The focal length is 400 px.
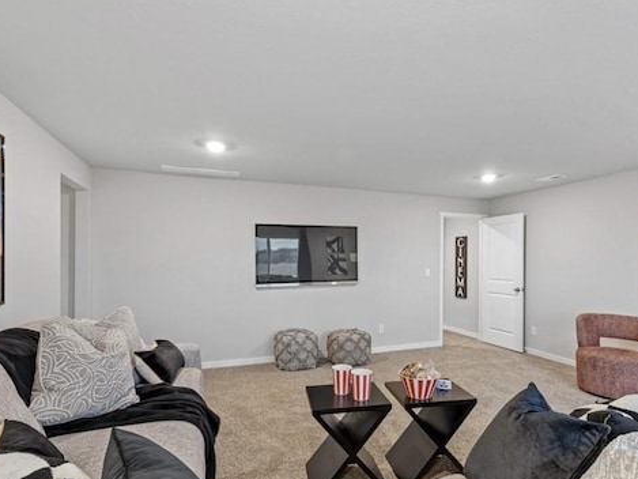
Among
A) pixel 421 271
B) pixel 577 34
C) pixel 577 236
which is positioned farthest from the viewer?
pixel 421 271

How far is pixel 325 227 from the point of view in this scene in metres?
5.39

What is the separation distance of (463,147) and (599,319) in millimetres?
2389

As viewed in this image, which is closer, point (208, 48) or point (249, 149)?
point (208, 48)

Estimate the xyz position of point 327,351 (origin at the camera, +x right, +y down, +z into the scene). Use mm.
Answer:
(123, 1467, 5221)

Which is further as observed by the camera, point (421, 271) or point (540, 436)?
point (421, 271)

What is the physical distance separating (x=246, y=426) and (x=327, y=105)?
7.94 ft

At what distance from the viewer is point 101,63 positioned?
2.16 meters

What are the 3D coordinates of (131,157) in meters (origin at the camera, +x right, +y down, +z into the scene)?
(-1.76, -0.77, 4.04)

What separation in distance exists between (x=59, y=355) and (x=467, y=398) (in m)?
2.07

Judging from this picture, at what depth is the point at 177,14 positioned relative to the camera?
1.71 meters

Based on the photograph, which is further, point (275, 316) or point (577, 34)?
point (275, 316)

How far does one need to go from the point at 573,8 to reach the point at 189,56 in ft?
5.54

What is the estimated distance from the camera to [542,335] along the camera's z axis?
202 inches

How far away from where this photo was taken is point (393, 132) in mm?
3092

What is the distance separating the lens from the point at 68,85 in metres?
2.44

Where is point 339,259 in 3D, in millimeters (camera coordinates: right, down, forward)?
(294, 273, 5446)

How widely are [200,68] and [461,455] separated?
277cm

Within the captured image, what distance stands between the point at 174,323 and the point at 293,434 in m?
2.40

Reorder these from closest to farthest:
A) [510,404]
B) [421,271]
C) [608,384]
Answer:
[510,404] < [608,384] < [421,271]

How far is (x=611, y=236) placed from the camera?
4.27 meters

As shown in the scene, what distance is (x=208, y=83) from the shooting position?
7.68ft

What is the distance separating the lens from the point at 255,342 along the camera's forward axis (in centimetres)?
504
